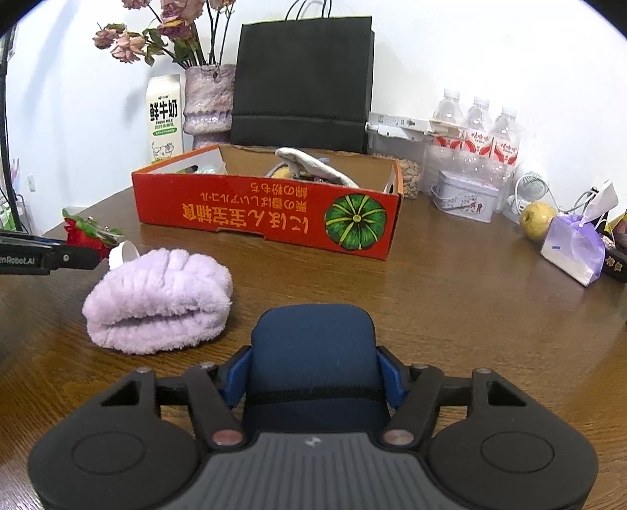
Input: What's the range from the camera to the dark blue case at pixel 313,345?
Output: 12.5 cm.
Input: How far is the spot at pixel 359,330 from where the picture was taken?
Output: 13.4 cm.
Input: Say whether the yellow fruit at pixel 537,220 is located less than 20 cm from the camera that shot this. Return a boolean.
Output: False
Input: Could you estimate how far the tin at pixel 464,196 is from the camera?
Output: 41.9 cm.
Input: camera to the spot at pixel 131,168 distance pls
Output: 71.4 cm.
